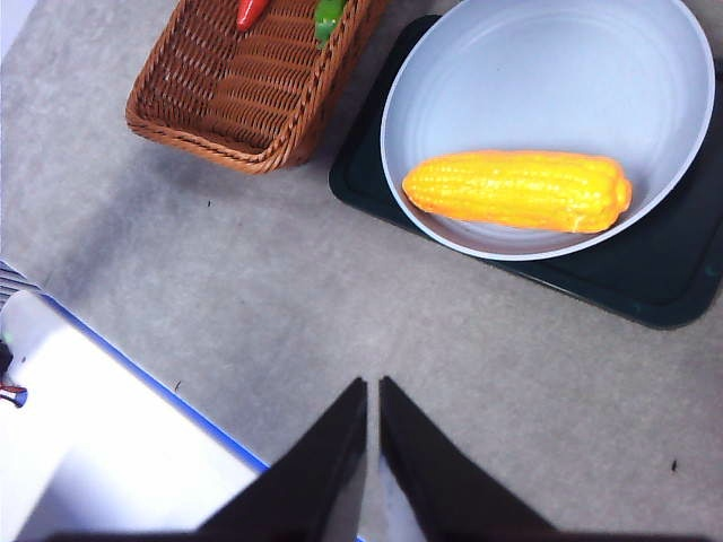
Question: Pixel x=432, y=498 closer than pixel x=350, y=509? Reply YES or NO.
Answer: YES

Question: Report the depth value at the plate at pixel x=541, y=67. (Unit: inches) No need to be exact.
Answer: 14

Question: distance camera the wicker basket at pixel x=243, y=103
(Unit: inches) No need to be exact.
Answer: 18

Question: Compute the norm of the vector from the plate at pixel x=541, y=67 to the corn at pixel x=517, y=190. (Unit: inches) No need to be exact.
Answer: 4

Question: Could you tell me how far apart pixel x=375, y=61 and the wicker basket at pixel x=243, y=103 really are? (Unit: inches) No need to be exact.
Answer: 5

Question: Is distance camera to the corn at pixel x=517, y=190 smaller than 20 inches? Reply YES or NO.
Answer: YES

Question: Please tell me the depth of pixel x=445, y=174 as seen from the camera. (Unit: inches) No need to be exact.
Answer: 12

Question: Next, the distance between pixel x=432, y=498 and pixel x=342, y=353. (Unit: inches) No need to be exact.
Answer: 11

